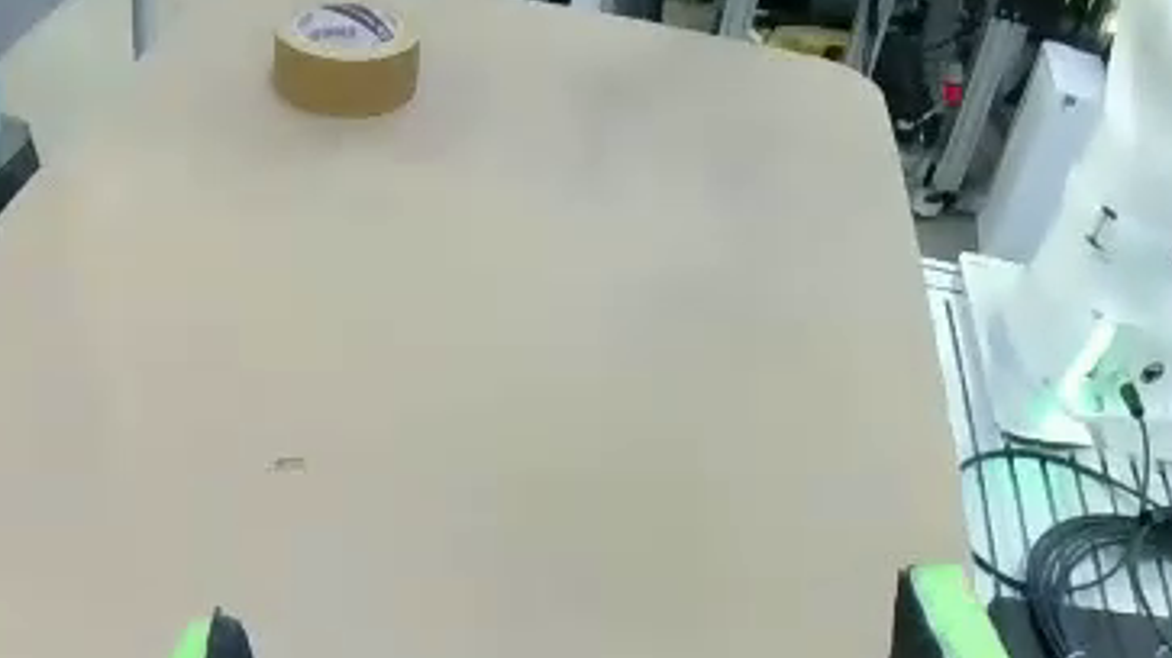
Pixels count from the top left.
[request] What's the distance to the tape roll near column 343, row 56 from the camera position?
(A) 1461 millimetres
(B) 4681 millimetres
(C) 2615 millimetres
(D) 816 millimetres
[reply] D
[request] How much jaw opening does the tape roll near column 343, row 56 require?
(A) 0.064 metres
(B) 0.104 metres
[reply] B
